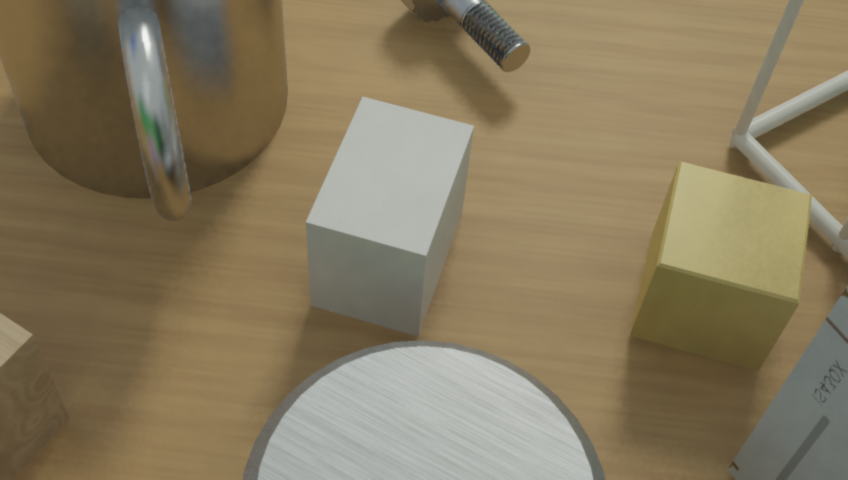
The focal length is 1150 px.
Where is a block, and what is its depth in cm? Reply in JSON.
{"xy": [387, 215], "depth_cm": 29.6}
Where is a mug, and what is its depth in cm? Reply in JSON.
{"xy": [93, 102], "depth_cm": 31.1}
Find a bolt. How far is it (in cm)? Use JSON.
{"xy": [478, 28], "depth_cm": 37.0}
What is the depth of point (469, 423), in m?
0.269
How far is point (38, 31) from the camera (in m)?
0.293
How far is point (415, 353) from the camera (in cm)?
27.9
